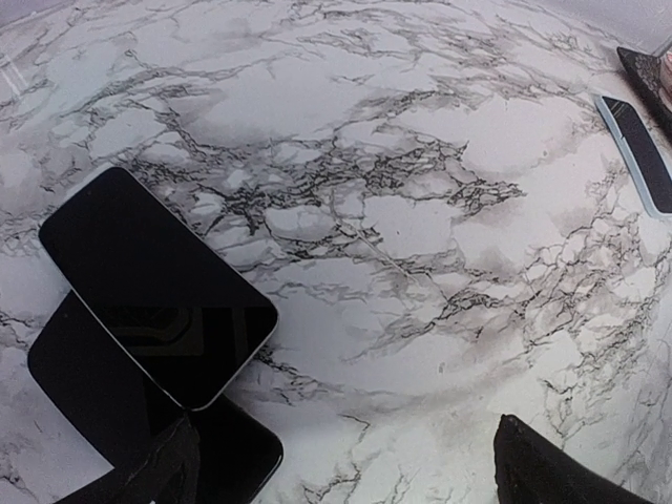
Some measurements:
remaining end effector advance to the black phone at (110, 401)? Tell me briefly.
I'd say 3.9 centimetres.

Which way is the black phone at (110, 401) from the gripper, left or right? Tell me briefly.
left

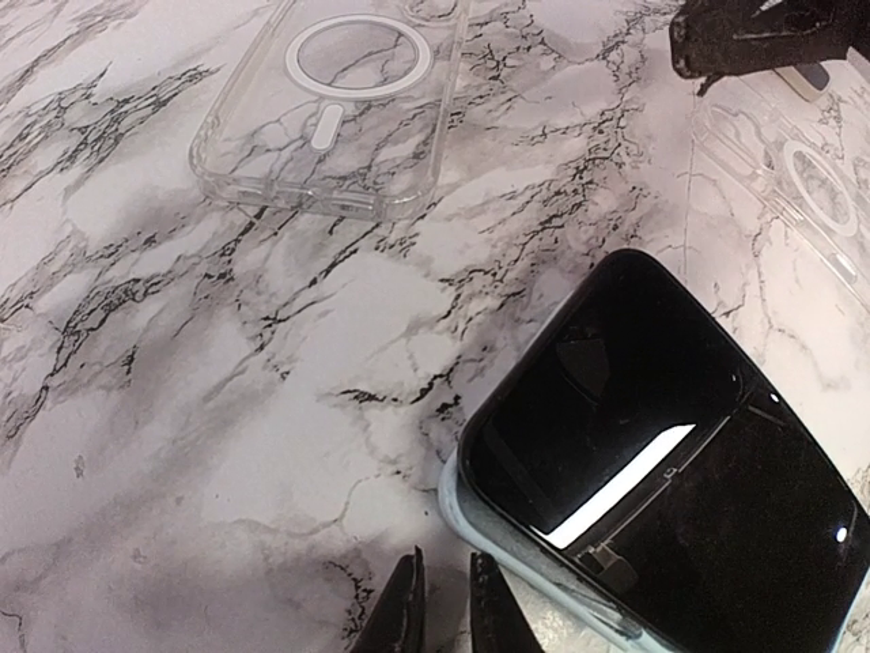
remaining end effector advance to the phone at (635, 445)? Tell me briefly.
I'd say 1.3 centimetres.

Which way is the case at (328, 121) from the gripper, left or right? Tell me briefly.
left

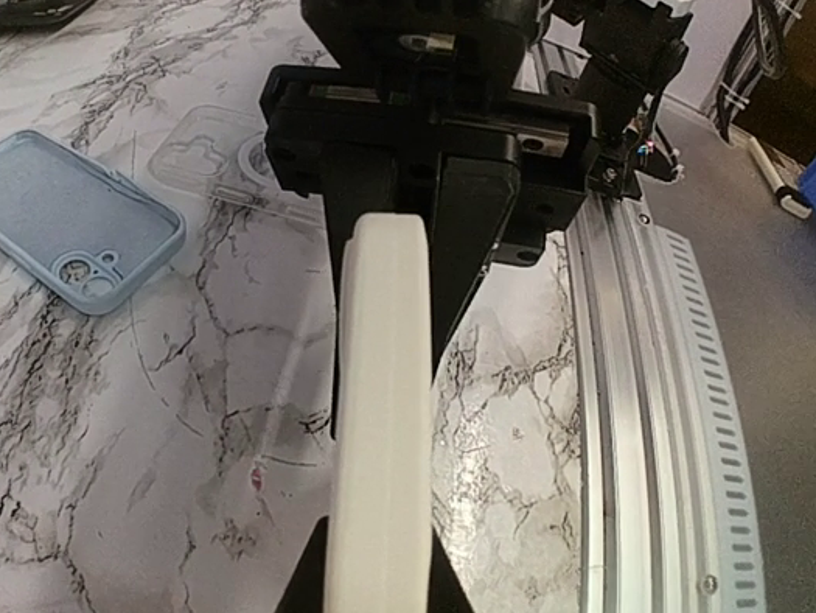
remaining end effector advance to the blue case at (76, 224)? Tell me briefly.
I'd say 17.4 centimetres.

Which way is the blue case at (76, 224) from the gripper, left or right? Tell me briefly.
left

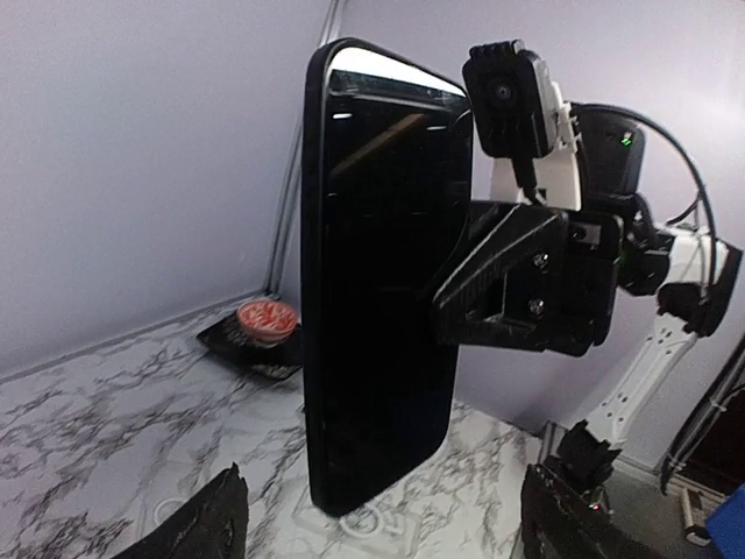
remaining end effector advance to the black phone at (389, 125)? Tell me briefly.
I'd say 5.1 centimetres.

